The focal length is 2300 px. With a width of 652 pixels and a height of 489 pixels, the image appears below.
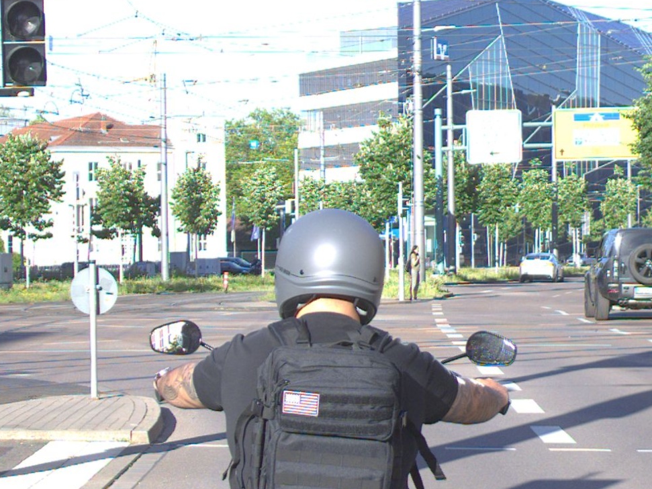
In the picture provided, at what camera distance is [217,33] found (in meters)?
42.5

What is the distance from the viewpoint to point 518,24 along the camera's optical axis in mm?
43330

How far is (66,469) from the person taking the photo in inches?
604

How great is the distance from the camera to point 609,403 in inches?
850

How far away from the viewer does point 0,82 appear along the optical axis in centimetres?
1390

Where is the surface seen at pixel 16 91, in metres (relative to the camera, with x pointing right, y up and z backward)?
(-1.90, 0.93, -14.19)

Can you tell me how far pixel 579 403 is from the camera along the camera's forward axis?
21.6 meters

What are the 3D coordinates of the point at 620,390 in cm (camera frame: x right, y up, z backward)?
(301, -148, -2347)

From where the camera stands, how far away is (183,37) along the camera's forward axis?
44223mm

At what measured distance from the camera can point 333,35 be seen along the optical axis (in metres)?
41.8

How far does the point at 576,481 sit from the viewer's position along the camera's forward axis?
14.9 metres

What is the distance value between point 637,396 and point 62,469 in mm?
8558

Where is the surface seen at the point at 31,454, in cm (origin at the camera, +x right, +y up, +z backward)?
(-205, -146, -1610)
